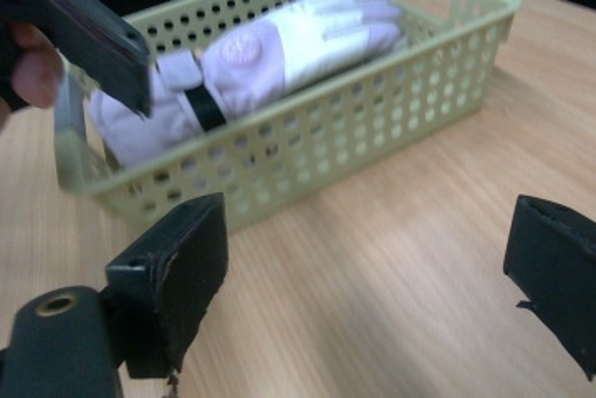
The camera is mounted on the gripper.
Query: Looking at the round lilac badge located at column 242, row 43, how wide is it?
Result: 0.028m
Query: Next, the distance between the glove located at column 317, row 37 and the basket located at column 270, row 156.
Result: 0.109m
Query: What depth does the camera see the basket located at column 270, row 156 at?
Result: 0.210m
